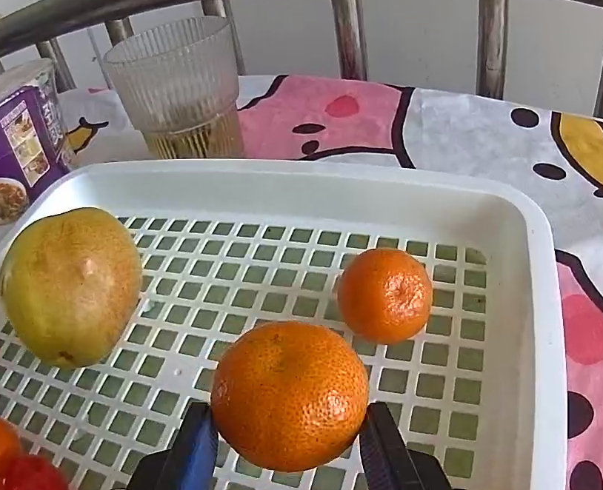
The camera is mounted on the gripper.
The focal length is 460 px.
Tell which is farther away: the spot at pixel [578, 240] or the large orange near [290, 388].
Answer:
The spot at pixel [578, 240]
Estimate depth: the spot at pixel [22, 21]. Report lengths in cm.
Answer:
48.4 cm
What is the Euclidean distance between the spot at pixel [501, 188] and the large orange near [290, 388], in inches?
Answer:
6.8 in
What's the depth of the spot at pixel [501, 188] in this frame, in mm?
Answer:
221 mm
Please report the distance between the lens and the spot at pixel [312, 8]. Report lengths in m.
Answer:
1.352 m
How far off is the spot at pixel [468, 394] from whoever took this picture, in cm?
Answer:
16.7 cm
